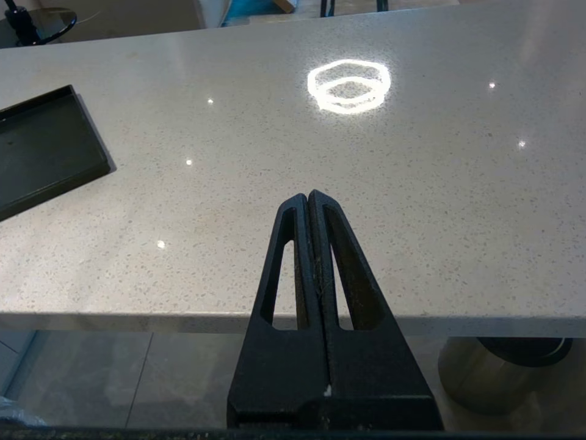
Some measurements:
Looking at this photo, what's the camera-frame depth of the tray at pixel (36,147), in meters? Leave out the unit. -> 0.514
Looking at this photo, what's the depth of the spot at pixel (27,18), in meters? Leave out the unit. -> 1.435
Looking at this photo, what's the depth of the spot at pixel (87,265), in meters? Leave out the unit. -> 0.374
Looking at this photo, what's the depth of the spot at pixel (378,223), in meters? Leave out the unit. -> 0.379
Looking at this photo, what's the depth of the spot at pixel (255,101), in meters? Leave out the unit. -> 0.539
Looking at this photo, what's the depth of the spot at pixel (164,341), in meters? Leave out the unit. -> 1.182
